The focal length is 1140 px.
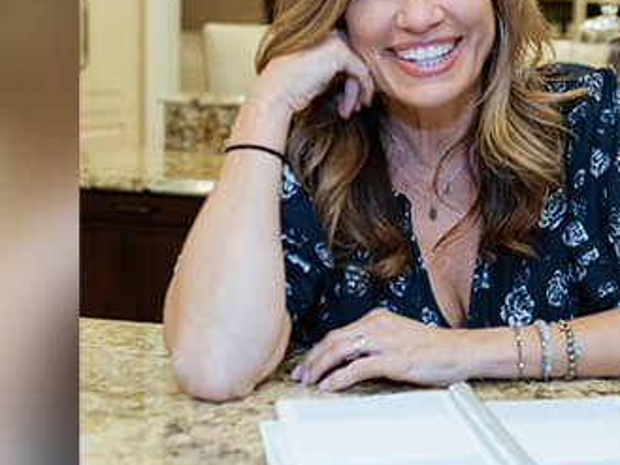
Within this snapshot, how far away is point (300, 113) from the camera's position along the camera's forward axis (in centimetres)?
135

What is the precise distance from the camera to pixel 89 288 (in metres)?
3.15

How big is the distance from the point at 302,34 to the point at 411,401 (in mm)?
558

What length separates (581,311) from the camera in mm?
1410

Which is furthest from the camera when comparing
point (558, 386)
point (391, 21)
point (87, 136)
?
point (87, 136)

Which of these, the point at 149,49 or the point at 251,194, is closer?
the point at 251,194

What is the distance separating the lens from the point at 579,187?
137cm

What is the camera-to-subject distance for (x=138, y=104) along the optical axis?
5348 mm

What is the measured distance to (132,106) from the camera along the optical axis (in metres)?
5.31

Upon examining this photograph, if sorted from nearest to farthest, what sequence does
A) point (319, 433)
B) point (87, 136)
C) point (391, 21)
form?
point (319, 433) < point (391, 21) < point (87, 136)

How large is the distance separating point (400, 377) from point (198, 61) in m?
6.03

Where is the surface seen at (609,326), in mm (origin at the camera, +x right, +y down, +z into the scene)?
(287, 92, 1077)

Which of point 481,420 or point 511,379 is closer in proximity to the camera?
point 481,420

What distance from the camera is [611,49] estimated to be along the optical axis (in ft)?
10.1

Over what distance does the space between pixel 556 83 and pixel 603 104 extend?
0.26 ft

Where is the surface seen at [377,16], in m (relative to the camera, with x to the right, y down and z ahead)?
(0.08, -0.25, 1.31)

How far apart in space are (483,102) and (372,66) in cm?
17

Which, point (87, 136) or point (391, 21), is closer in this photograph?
point (391, 21)

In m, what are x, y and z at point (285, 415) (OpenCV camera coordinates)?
(-0.02, 0.13, 0.86)

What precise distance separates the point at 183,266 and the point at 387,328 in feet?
0.78

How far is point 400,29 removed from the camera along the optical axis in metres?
1.29

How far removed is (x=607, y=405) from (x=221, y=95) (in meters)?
3.04

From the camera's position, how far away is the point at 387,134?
4.78ft
